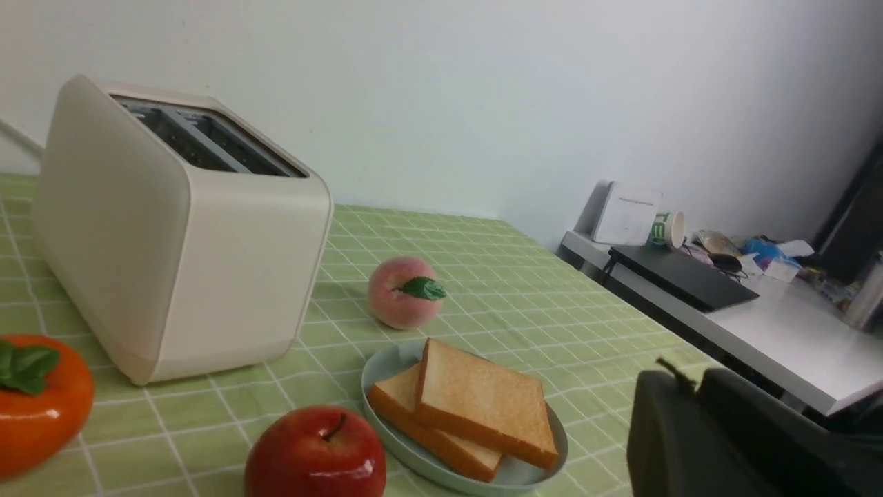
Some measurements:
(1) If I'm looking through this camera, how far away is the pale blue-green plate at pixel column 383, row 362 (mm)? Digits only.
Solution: 556
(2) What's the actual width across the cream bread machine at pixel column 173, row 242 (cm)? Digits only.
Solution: 23.7
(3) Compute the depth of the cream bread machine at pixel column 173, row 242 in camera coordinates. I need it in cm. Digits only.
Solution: 38.1
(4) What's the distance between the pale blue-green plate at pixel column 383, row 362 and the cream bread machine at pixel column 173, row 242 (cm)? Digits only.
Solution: 23.1
